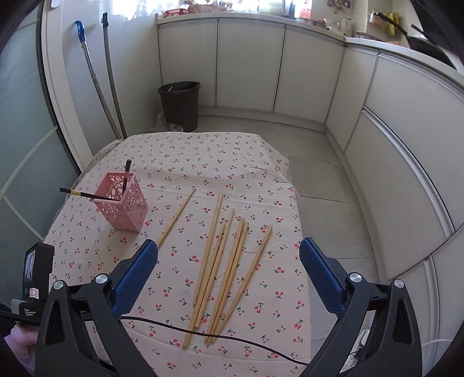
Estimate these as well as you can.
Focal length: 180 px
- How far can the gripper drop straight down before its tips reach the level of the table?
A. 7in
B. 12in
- A
